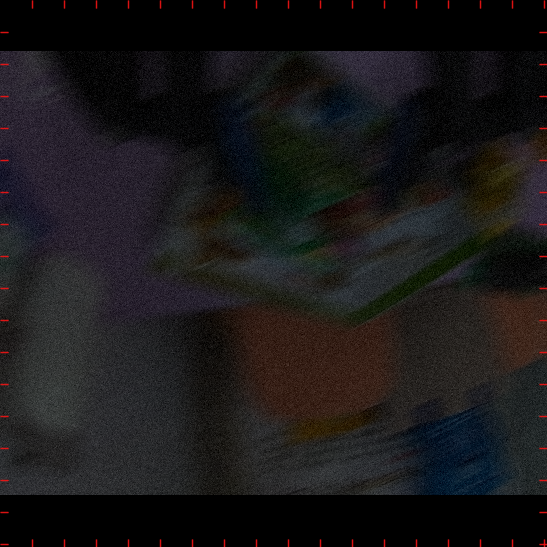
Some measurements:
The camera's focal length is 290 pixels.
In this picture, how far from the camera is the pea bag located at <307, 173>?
11.6 centimeters.
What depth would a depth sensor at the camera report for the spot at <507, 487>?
About 55.7 centimeters.
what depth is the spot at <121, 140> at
It's about 7.3 centimeters away.
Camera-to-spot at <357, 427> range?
Somewhere near 82.2 centimeters.
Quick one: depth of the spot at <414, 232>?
It's about 27.2 centimeters away.
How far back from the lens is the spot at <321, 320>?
Estimated at 65.4 centimeters.
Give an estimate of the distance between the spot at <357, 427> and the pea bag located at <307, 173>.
About 93.1 centimeters, straight-line.
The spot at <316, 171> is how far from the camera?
11.5 centimeters or so.
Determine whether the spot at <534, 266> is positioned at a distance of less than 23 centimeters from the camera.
yes
